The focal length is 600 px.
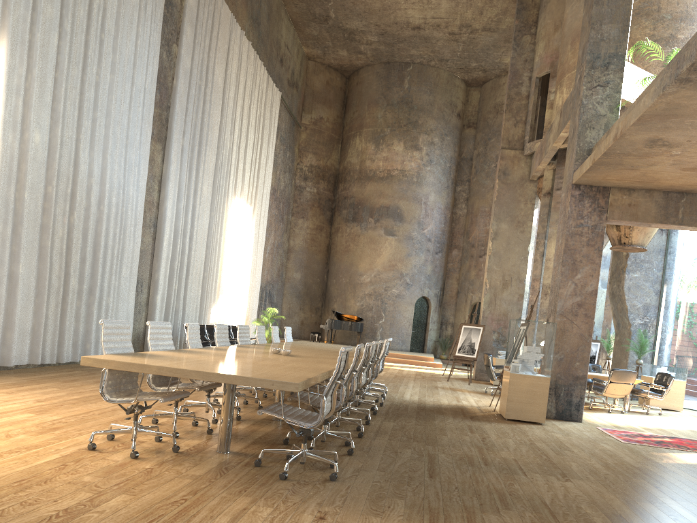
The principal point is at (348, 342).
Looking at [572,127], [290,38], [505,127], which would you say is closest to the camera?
[572,127]

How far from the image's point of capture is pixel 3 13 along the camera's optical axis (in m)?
7.66

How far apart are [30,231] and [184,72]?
20.0ft

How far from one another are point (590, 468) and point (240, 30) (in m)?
14.6

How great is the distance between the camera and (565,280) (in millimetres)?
9781

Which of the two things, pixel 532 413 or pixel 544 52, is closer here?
pixel 532 413

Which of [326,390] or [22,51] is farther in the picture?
[22,51]

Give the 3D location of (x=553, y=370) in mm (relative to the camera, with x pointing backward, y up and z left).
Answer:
(-9829, -455, -3361)

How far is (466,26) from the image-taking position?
66.0 ft

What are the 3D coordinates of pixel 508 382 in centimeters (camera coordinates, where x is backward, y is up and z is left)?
(-904, -60, -242)

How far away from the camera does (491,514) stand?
412 cm

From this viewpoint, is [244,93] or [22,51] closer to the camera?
[22,51]

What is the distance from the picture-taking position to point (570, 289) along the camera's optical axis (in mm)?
9772

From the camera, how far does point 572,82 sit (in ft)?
44.1

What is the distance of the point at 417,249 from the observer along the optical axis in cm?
2370

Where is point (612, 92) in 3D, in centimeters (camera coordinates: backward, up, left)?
(-964, 403, -425)

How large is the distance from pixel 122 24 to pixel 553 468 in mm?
9948

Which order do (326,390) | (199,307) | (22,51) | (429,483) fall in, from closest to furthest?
1. (326,390)
2. (429,483)
3. (22,51)
4. (199,307)

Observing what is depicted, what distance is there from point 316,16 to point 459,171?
832 cm

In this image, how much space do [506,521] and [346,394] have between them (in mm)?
2264

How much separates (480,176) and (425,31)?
19.5 ft

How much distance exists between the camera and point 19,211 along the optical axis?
8.28m

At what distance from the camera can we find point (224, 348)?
22.7 ft
